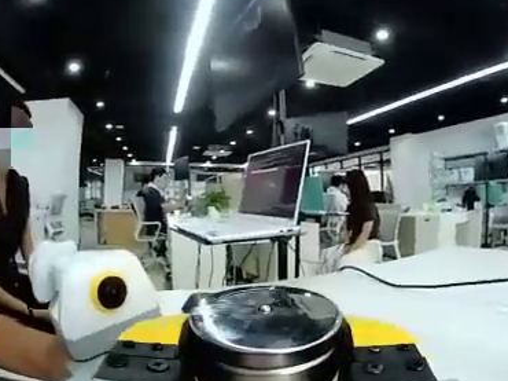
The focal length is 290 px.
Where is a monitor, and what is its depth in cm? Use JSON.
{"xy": [273, 171], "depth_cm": 91.0}
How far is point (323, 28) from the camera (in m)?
2.960
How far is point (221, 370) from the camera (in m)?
0.084
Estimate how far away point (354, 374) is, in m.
0.067
